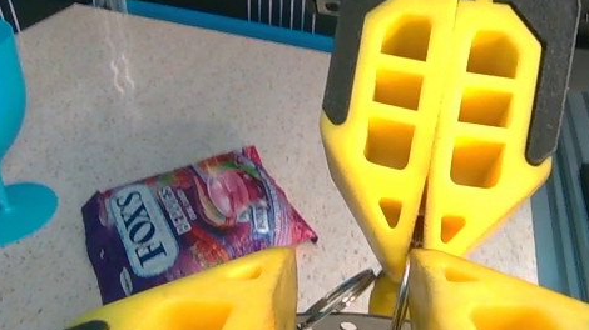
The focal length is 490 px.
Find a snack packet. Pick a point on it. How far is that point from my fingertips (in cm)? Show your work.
Where the fingertips would meet: pixel (352, 275), depth ~ 9.3 cm
Snack packet: pixel (196, 210), depth ~ 39.6 cm
Forward = object depth - fingertip depth = 39.6 - 9.3 = 30.3 cm
Right of the fingertips ~ -12.3 cm
Down from the fingertips ~ 5.9 cm
Distance = sqrt(forward**2 + right**2 + down**2) = sqrt(30.3**2 + (-12.3)**2 + 5.9**2) = 33.2 cm
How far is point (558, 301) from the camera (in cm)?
7.0
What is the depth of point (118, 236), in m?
0.381
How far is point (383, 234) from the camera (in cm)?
10.2
